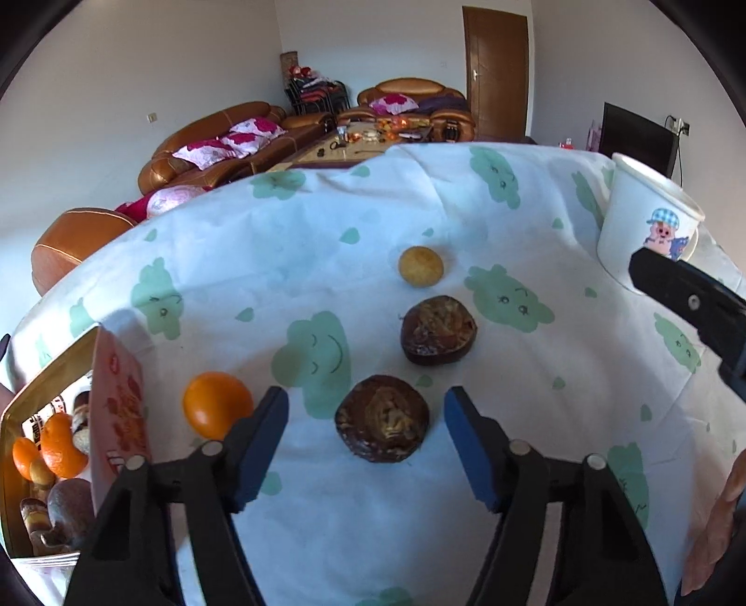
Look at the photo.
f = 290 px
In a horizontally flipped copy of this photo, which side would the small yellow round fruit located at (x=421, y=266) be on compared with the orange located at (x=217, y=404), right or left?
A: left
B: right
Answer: A
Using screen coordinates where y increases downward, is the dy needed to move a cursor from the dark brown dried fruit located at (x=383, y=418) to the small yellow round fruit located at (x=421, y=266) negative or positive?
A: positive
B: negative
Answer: B
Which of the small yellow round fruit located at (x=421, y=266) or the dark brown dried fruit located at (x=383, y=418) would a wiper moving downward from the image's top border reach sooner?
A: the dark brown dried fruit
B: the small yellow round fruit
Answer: B
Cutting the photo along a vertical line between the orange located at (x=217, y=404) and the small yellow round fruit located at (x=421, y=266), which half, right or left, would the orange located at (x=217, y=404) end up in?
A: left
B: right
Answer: A
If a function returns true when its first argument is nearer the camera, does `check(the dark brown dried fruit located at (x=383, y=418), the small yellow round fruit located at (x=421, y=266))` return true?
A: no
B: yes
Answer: B
